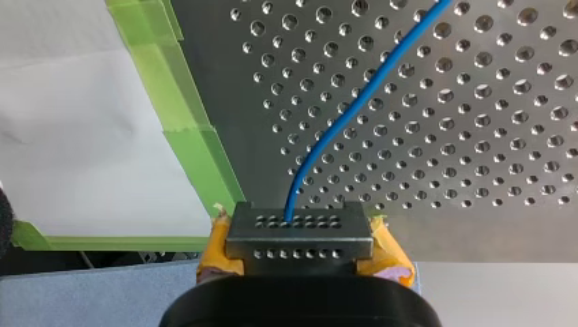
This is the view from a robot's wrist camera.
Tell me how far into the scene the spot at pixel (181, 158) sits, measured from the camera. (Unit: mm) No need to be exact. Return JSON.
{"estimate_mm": 336}
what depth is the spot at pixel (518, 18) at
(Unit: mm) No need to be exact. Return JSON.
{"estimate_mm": 210}
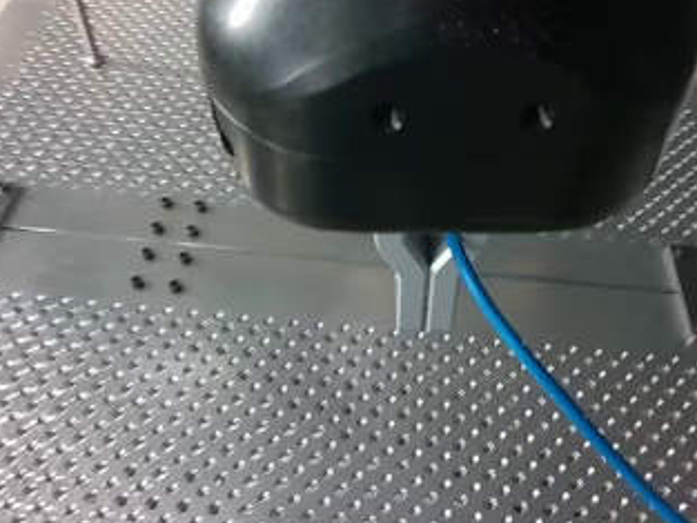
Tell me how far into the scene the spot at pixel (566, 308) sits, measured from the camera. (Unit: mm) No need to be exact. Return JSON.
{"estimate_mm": 552}
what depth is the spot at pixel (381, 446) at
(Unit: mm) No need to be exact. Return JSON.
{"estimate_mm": 469}
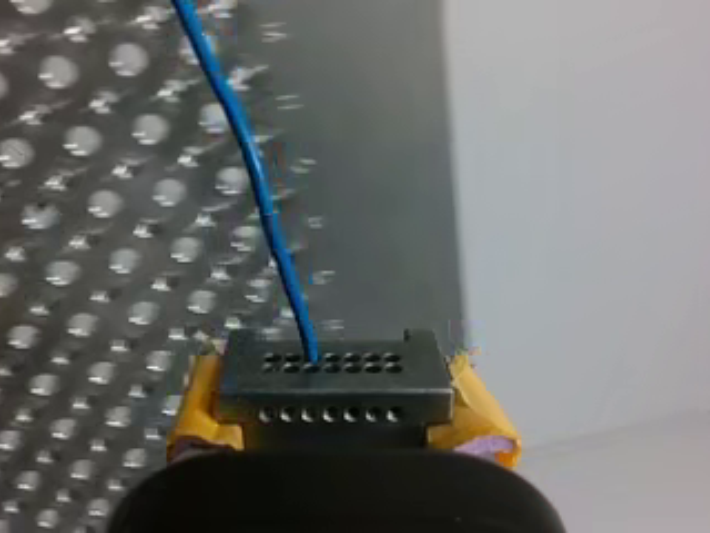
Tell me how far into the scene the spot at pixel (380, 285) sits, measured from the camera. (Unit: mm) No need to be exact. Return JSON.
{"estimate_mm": 237}
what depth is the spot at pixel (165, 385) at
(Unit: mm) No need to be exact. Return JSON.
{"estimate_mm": 237}
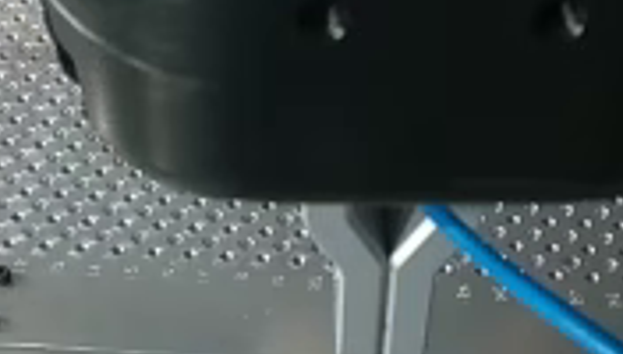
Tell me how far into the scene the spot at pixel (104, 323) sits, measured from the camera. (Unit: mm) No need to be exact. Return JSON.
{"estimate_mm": 551}
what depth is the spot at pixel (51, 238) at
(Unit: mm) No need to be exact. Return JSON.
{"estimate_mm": 592}
